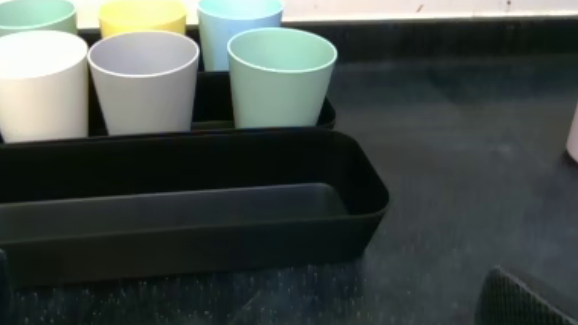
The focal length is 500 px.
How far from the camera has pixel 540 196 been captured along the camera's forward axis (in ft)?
1.254

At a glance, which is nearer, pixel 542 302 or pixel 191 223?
pixel 542 302

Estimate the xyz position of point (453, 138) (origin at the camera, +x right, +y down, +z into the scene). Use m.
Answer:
(0.135, -0.021, 0.436)

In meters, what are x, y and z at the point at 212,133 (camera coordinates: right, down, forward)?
(-0.050, -0.019, 0.318)

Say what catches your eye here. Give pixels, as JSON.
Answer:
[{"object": "empty tray", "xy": [154, 217]}]

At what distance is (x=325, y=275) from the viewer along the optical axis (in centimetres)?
29.6

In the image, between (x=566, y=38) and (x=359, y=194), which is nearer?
(x=359, y=194)

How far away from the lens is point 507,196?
37.8 cm

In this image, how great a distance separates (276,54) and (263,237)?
6.23 inches

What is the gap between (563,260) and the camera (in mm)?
330

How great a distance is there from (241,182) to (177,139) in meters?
0.057

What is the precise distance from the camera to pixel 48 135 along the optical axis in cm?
30.8

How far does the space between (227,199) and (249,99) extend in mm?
69

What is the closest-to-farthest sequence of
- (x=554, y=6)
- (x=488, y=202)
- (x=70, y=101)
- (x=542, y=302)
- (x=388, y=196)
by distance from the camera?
(x=542, y=302) < (x=388, y=196) < (x=70, y=101) < (x=488, y=202) < (x=554, y=6)

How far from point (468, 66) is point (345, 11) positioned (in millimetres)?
152

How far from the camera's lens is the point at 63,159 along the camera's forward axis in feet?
0.972

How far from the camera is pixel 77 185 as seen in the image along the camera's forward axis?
31.0cm

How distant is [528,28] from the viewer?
568 millimetres
